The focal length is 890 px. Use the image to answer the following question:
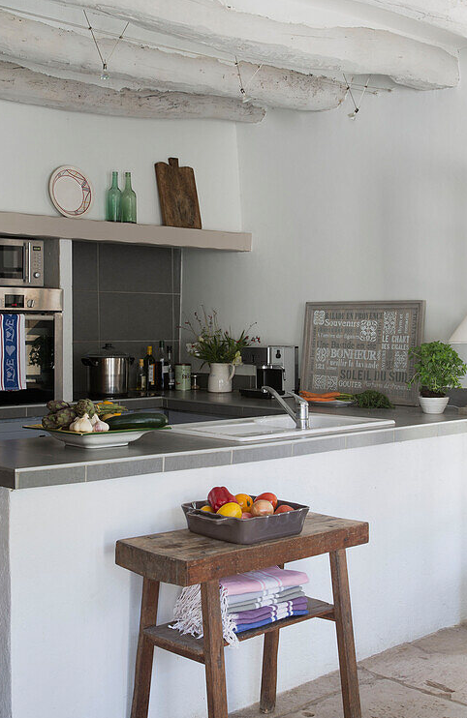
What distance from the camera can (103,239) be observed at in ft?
16.8

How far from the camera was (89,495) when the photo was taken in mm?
2786

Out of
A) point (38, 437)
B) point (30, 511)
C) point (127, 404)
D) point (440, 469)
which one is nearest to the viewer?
point (30, 511)

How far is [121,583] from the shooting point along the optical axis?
2.88m

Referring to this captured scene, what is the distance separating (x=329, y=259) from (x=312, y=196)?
0.41 m

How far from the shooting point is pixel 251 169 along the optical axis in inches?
228

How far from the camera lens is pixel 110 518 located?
285cm

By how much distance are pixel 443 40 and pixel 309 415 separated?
196 centimetres

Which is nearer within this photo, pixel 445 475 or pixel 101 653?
pixel 101 653

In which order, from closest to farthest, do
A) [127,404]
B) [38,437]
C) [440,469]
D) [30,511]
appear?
[30,511] < [38,437] < [440,469] < [127,404]

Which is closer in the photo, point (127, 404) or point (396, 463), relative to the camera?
point (396, 463)

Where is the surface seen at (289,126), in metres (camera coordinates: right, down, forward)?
(0.34, -1.44, 5.54)

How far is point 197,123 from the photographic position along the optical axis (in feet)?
18.7

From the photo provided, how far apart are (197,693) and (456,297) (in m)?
2.52

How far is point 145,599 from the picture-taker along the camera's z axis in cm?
277

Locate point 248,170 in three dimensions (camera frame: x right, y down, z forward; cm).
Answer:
(10, -123, 581)

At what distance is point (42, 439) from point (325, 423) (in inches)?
52.0

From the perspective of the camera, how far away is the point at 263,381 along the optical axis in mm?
5432

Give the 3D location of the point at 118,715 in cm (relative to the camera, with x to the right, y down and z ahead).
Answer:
(-37, 114, 286)

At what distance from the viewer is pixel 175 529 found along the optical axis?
3.02 m

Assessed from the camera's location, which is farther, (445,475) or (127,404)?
(127,404)

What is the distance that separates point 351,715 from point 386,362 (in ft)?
7.96

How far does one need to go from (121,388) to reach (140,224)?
984 mm
